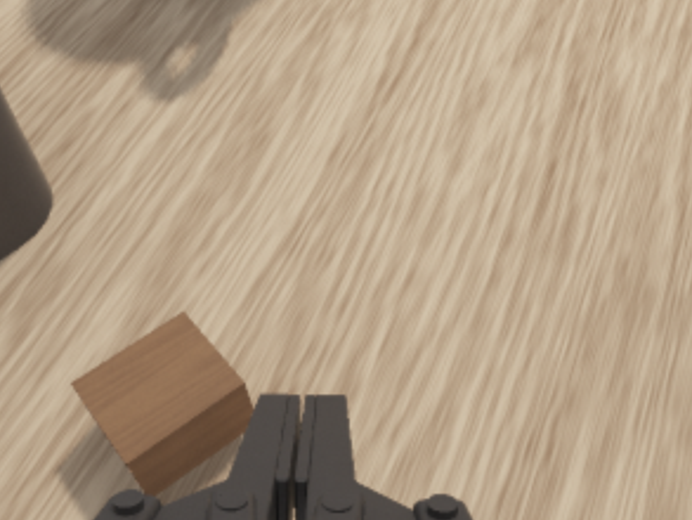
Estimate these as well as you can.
Euclidean distance point <386, 41> to the block at <166, 403>: 165 millimeters
lens-to-point <386, 41> distance: 307 millimeters
the block at <166, 403> camera depth: 198 millimeters
camera range to point <168, 412>: 196 millimeters
point <234, 211> camera depth: 261 millimeters
depth to point <157, 62>: 311 millimeters
point <475, 76>/point <412, 237> farther from lens: Point <475, 76>
lens-to-point <1, 455> distance: 215 millimeters
